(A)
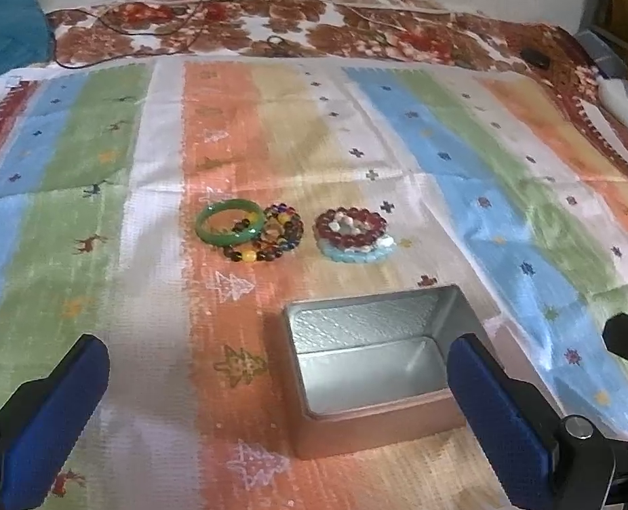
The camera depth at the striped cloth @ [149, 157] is 489 mm.
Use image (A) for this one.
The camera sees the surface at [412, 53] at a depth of 898 mm.
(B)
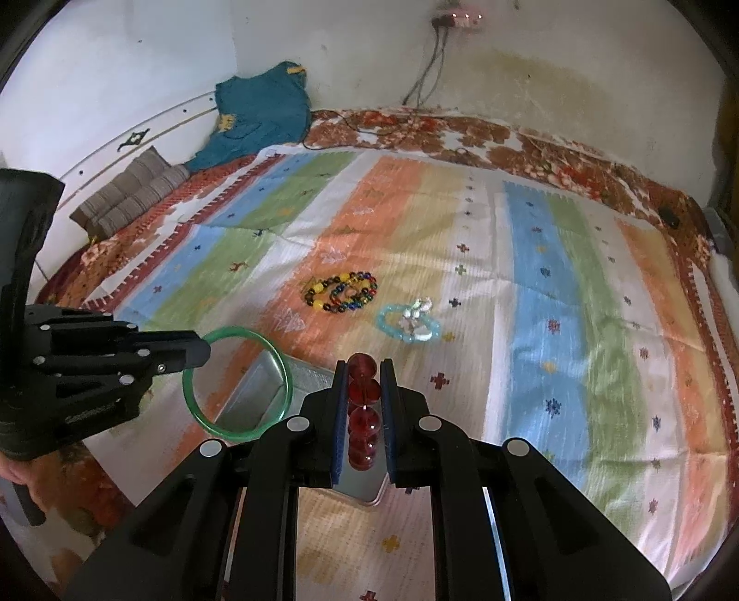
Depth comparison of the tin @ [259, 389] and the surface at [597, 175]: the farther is the surface at [597, 175].
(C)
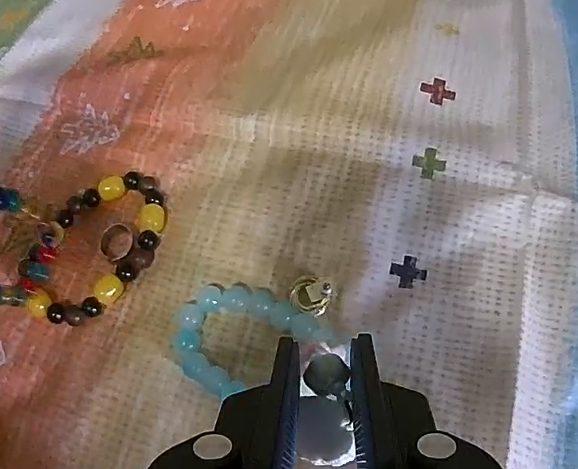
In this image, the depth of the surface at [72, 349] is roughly 202 mm.
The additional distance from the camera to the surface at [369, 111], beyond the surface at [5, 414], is 66 mm.
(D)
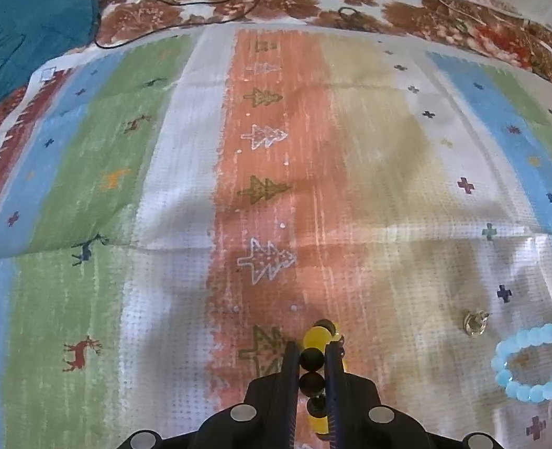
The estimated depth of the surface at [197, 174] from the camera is 275 mm.
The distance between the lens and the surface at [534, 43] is 528 mm.
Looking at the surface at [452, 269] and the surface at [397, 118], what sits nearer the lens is the surface at [452, 269].
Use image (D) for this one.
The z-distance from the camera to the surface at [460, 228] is 241 mm.
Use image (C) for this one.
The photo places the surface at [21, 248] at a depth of 227 mm.
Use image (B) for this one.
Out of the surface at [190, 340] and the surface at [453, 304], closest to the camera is the surface at [190, 340].
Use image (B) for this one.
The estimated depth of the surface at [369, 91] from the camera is 852 mm.
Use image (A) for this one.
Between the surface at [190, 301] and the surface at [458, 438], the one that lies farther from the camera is the surface at [190, 301].
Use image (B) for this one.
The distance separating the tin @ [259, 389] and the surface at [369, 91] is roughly 1068 mm.
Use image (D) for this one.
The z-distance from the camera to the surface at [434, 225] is 243 mm.
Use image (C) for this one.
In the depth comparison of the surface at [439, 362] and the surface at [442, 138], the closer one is the surface at [439, 362].
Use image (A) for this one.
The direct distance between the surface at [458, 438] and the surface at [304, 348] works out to 142 mm.
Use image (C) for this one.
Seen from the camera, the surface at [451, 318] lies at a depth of 198 mm.
